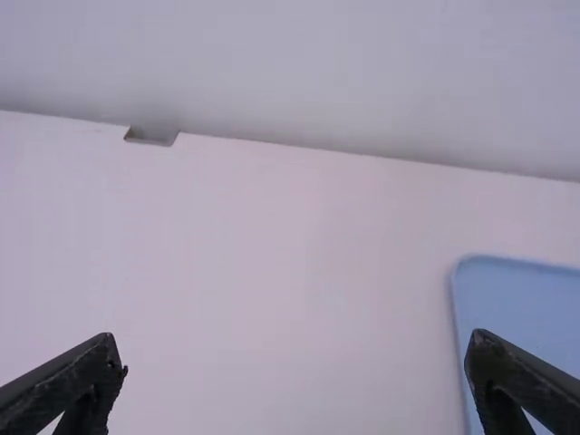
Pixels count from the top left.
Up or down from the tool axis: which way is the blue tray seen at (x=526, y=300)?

Down.

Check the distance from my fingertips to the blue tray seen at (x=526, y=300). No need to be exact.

~32 centimeters.

